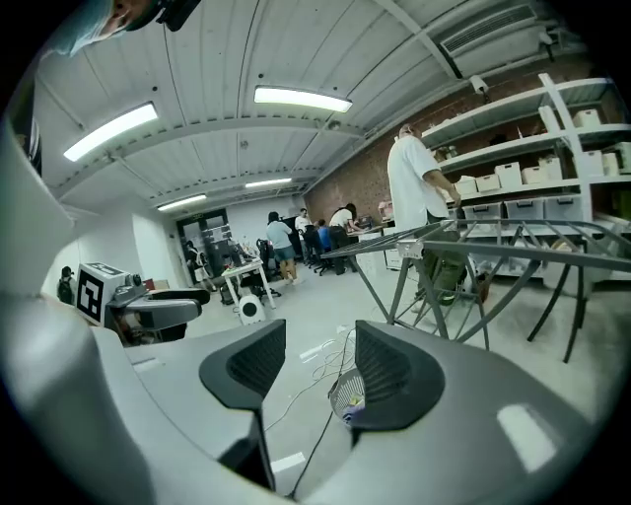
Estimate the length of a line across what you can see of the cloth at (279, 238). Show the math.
True size ≈ 56.1 cm
Opposite edges: (279, 221), (279, 249)
Size in the image = 249 − 221 = 28 px
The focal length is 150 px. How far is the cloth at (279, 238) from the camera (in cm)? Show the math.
Distance from the camera = focal length × true size ÷ size in the image = 150 × 56.1 ÷ 28 = 300.5 cm
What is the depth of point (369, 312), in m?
1.511
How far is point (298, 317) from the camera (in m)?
1.779
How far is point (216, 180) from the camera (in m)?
3.098
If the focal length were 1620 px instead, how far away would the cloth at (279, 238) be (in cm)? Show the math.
Distance from the camera = focal length × true size ÷ size in the image = 1620 × 56.1 ÷ 28 = 3245.8 cm
